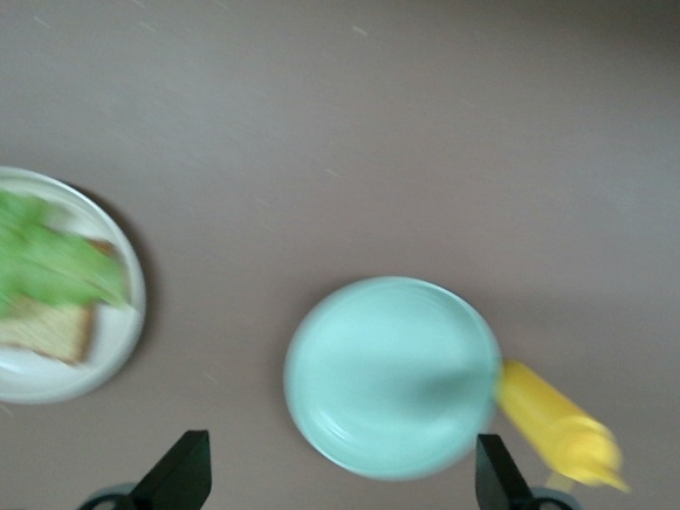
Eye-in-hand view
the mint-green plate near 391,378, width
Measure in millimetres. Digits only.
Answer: 204
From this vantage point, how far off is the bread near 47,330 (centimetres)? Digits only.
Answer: 39.7
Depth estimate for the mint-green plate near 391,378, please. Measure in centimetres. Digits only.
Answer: 45.1
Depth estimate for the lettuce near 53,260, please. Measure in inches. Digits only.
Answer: 14.8
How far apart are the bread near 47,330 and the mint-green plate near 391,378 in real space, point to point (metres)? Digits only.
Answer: 0.316
